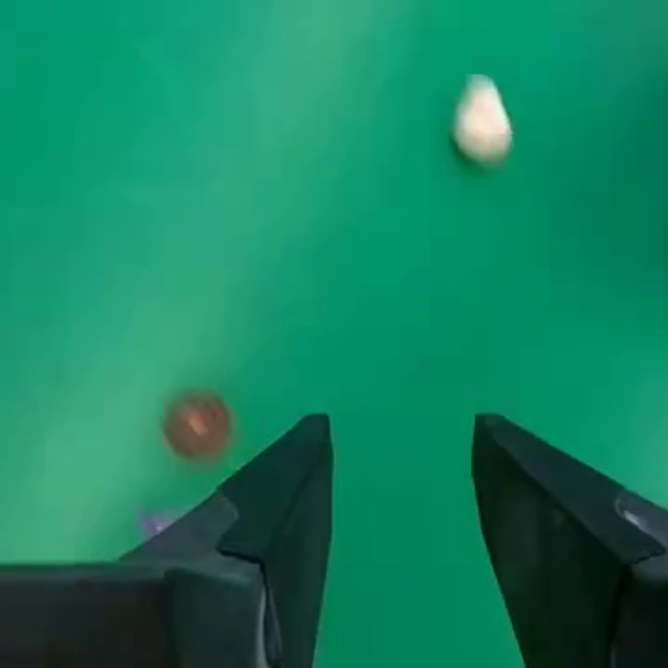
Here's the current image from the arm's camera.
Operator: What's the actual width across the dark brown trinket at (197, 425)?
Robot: 2.2 cm
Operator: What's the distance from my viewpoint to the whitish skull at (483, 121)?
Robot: 25.4 cm
